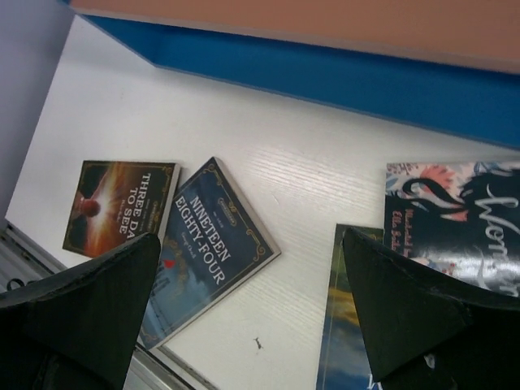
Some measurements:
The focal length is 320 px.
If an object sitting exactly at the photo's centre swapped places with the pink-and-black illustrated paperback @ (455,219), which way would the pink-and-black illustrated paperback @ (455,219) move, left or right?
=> Left.
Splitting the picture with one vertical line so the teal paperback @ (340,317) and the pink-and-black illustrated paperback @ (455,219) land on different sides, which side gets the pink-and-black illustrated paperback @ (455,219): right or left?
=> Right.
